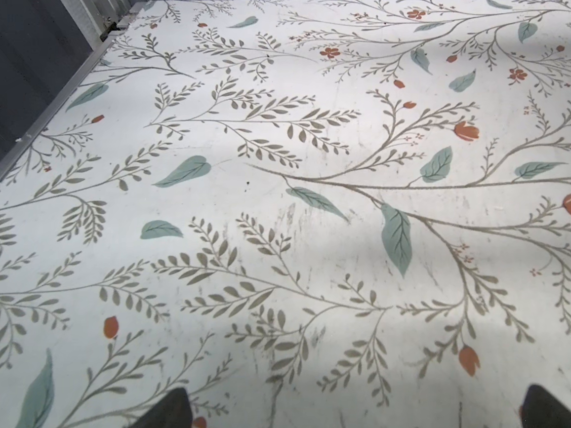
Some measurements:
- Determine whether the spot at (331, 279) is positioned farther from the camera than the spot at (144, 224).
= No
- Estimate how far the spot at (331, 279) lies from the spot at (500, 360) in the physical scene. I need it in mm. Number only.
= 80
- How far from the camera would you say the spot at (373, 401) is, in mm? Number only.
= 126
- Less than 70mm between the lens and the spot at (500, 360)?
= No
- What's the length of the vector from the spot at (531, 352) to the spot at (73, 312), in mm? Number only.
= 206
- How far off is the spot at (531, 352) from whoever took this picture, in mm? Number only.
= 120
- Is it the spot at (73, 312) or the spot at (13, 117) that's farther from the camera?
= spot at (13, 117)
